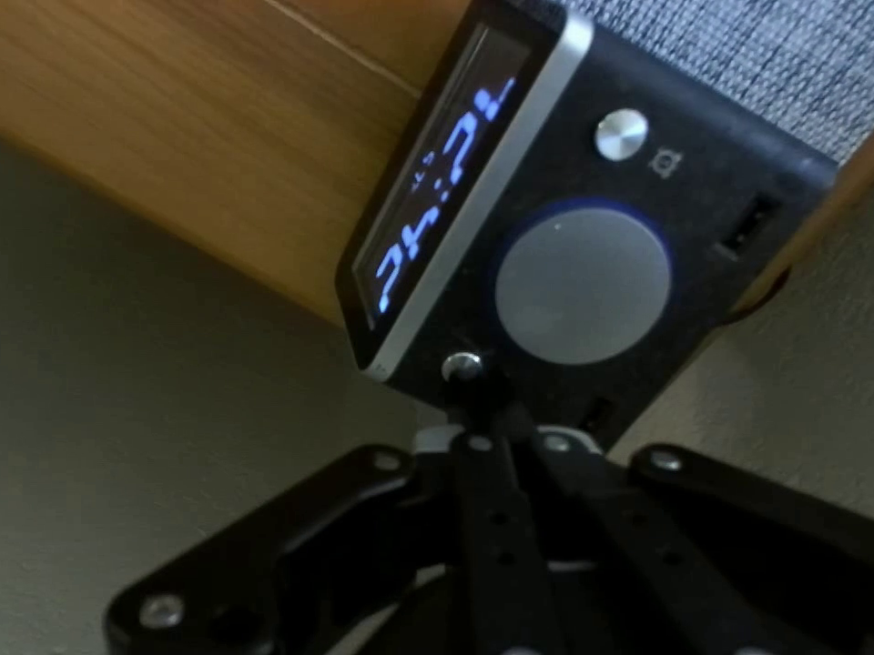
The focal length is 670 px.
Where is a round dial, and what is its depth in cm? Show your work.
Pixel: (583, 301)
Edges: (496, 308), (669, 264)
Size in the image = √((669 − 496)² + (308 − 264)²) = 179 px
Real size ≈ 3.9 cm
Depth = focal length × real size ÷ size in the image = 670 × 3.9 ÷ 179 = 14.6 cm
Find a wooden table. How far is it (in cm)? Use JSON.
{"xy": [212, 174], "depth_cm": 21.7}
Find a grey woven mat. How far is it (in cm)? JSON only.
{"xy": [785, 65], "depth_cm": 19.0}
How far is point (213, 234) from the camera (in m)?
0.23
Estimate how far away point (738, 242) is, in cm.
15.1
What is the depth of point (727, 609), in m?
0.08
